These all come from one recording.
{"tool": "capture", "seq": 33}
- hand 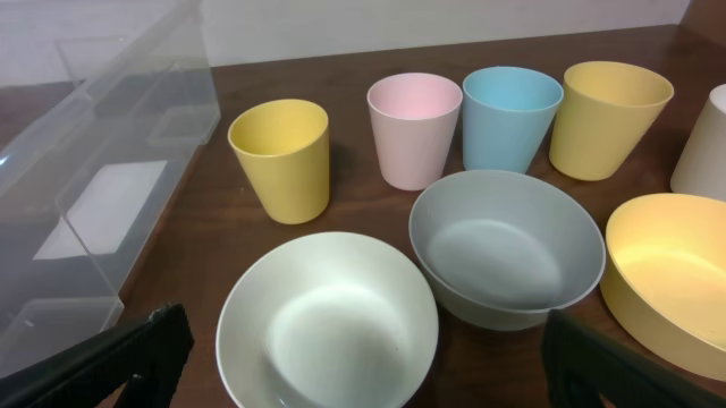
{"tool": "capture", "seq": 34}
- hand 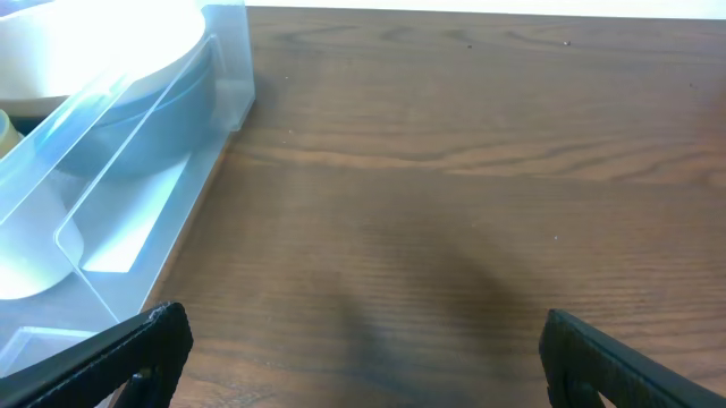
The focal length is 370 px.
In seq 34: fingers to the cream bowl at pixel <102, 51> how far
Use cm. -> 37.6
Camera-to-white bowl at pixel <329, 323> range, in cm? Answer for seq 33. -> 24.2
